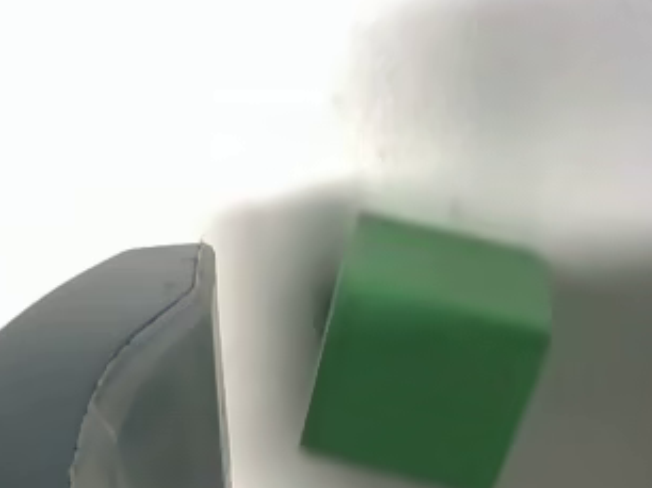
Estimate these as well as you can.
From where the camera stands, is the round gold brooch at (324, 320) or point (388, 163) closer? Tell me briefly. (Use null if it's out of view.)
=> null
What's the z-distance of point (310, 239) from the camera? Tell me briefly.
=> I'd estimate 0.20m.
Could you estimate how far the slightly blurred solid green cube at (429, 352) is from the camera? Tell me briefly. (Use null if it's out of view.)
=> Depth: 0.16m.
